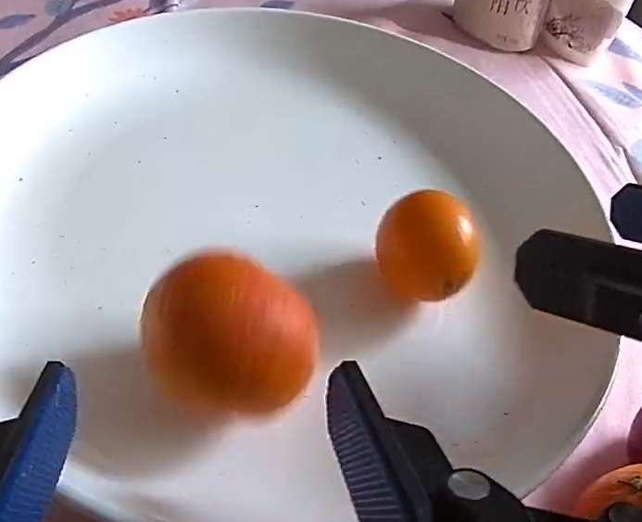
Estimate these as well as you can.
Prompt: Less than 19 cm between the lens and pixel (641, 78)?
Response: No.

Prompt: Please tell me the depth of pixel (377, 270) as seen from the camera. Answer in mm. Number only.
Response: 209

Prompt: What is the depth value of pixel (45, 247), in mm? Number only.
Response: 185

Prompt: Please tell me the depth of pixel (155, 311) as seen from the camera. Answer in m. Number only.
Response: 0.140

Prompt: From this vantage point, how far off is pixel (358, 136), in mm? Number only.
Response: 258

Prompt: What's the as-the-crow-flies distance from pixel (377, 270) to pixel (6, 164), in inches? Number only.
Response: 5.8

